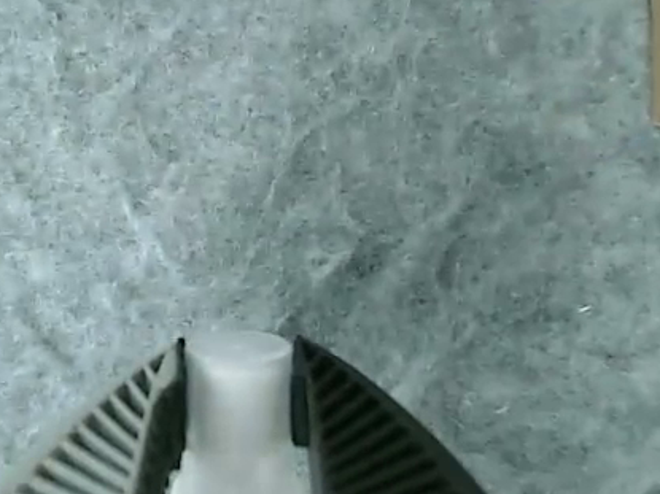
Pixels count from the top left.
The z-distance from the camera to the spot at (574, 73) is 20.3 centimetres.
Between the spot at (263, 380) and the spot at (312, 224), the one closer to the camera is the spot at (263, 380).
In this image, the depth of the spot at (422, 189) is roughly 19.8 centimetres.
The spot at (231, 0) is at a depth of 20.9 centimetres.
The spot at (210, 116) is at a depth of 20.2 centimetres.
